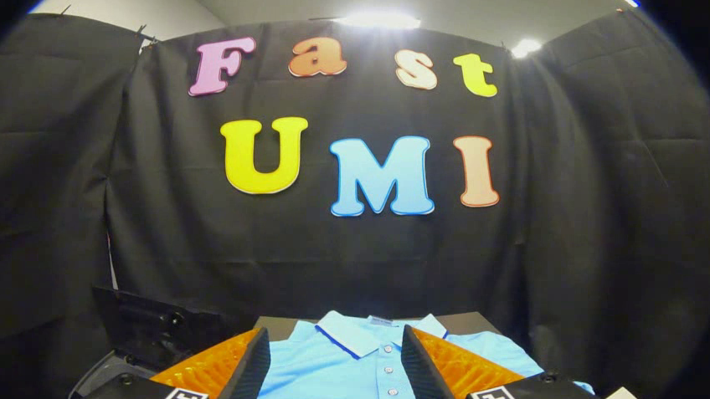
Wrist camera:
distance from camera to point (240, 298)? Tell me briefly.
Roughly 34.5 in.

What's the camera depth reading for point (360, 55)? Tell me briefly.
Roughly 38.3 in.

Would point (542, 294) be more than 50 in from the camera in this shot? Answer yes or no.
No.

distance camera point (331, 143)
Tell me briefly.
37.4 in, roughly.

So is point (495, 305) further from the camera than 50 in, would you say? Answer yes or no.
No.

Check: point (335, 94) nearer than 25 in to camera? Answer yes or no.
No.

